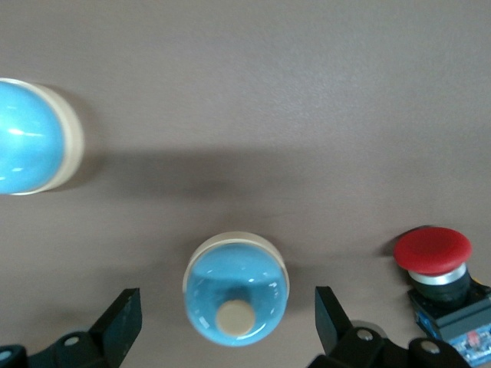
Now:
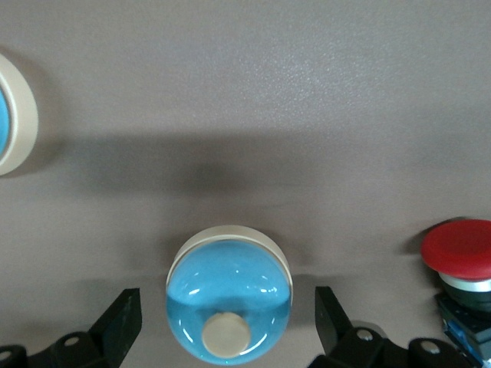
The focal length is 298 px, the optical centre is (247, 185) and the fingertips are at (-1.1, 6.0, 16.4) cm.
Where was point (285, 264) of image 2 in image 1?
[283, 263]
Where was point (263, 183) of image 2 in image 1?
[265, 197]
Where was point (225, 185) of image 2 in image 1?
[234, 198]
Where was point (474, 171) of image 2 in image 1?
[436, 188]
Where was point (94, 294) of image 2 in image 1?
[118, 286]
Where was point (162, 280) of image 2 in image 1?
[179, 276]
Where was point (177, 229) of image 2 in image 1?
[193, 233]
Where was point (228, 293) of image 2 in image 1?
[236, 285]
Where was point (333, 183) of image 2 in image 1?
[322, 197]
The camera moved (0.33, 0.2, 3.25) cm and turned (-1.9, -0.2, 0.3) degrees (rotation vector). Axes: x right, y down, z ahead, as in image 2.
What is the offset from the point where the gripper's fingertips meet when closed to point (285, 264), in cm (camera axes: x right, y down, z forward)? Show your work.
Match in image 1: (283, 263)
Lens distortion: small, but the point shifts too little to triangulate reliably
Depth: about 14.7 cm
Right of the camera = (x - centre x) * depth / focal length = (285 - 247) * 14.7 / 298 = 1.9 cm
Down from the camera = (y - centre y) * depth / focal length = (264 - 185) * 14.7 / 298 = 3.9 cm
Offset = (right, down, depth) - fingertips = (1.9, 3.9, 14.7) - (-1.1, 6.0, 16.4) = (3.0, -2.1, -1.7) cm
If I closed now, would that point be between the fingertips? no
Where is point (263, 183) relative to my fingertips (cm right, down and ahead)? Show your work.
Match in image 1: (265, 197)
Lens distortion: small
Corrected for the turn = (265, 197) rotated by (1.9, 0.2, -0.3) degrees = (266, 187)
Shift in y = 187 - 183 = 4 px, too small to triangulate
Depth: about 14.6 cm
Right of the camera = (x - centre x) * depth / focal length = (263 - 247) * 14.6 / 298 = 0.8 cm
Down from the camera = (y - centre y) * depth / focal length = (183 - 185) * 14.6 / 298 = -0.1 cm
Offset = (right, down, depth) - fingertips = (0.8, -0.1, 14.6) - (-1.1, 6.0, 16.4) = (1.9, -6.1, -1.8) cm
If I closed now, would that point be between the fingertips? no
